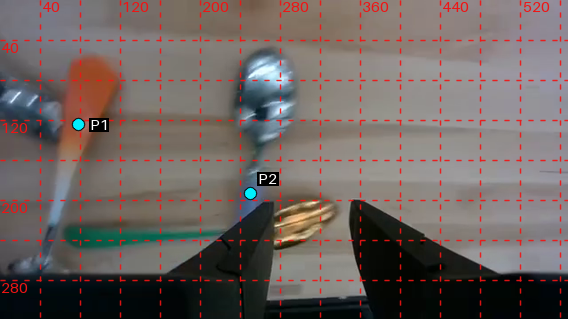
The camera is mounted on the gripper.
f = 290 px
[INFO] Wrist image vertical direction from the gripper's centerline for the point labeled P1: Up.
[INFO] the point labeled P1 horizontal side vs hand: Left.
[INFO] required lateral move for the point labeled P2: Left.
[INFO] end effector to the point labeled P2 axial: 88 millimetres.
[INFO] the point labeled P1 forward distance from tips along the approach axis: 56 millimetres.
